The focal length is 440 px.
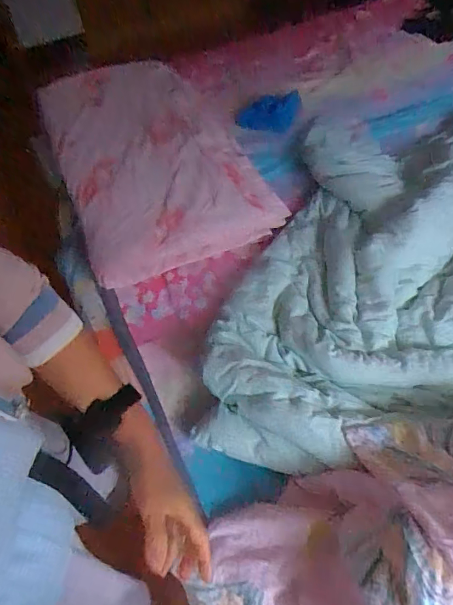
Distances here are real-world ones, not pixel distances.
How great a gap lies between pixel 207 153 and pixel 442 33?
1.315 meters

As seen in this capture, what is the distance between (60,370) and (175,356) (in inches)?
18.87

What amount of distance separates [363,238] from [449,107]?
709mm

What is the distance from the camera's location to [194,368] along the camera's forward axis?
0.898 m

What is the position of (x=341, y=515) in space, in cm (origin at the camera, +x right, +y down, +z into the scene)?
(17.6, 32.5, 67.2)

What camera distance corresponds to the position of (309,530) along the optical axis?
69.3cm

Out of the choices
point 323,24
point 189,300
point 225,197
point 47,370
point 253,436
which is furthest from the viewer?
point 323,24

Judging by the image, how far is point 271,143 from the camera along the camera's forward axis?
1208mm

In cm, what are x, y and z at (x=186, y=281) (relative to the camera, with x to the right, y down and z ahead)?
(-9.7, -4.9, 105.7)

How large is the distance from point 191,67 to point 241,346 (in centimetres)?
131.5

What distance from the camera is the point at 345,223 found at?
3.387ft

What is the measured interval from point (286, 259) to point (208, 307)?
8.74 inches

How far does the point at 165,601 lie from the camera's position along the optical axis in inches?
42.27

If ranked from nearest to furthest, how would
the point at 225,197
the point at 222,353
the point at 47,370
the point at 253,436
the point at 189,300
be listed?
1. the point at 47,370
2. the point at 253,436
3. the point at 222,353
4. the point at 189,300
5. the point at 225,197

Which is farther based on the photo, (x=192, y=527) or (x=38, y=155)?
(x=38, y=155)

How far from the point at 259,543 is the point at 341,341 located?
0.390 meters

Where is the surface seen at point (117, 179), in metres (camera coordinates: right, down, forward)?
(-0.290, -0.326, 1.166)

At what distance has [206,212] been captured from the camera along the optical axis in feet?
3.482

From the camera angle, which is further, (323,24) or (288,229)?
(323,24)

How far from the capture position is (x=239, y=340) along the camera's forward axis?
0.885 m

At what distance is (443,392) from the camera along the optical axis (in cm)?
79.5

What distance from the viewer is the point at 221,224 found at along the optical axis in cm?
103.3
